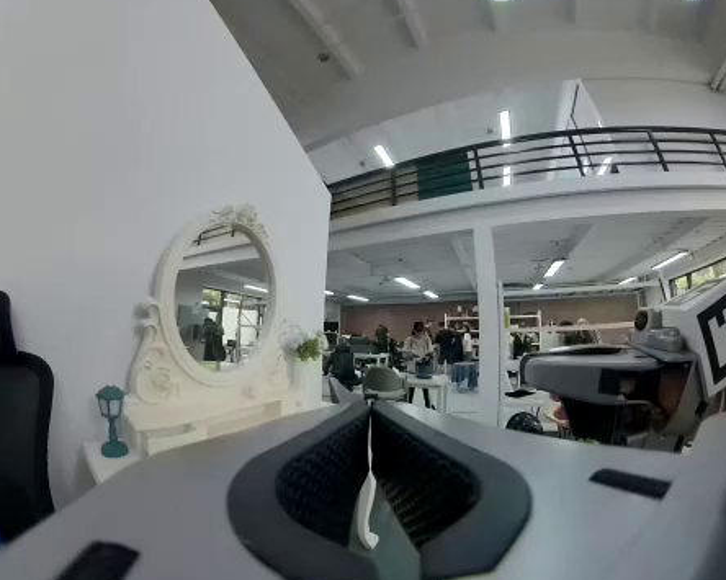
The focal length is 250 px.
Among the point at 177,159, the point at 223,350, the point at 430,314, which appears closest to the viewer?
the point at 177,159

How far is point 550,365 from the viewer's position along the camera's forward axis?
158mm

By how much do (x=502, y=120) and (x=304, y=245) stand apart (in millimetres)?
5370

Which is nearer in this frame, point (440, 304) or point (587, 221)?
point (587, 221)

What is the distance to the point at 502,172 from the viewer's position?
3.24 meters

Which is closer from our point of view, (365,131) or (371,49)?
(371,49)

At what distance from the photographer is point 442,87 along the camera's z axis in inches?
143.19

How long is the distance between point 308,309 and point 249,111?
108.8cm

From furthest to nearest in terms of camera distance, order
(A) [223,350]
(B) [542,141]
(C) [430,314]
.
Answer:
1. (C) [430,314]
2. (B) [542,141]
3. (A) [223,350]

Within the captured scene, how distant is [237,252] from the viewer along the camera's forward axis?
971 mm

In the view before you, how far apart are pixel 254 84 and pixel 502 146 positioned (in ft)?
12.71

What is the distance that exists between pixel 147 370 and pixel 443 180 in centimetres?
383.0

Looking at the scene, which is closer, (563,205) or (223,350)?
(223,350)

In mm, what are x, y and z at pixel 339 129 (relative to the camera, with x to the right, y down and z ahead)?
(-515, -3436, 4669)

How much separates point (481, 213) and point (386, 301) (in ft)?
13.57

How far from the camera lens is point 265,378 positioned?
1.01 m

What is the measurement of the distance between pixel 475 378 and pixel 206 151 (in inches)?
234.30

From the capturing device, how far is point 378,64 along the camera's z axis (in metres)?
3.40

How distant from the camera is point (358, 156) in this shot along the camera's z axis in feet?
17.44

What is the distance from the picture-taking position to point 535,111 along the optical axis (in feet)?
12.22

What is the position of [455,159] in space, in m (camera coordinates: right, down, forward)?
(1.439, -2.026, 3.394)

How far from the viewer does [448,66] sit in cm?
325.1

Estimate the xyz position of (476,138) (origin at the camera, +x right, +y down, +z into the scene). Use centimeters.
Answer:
(251.6, -334.1, 458.5)
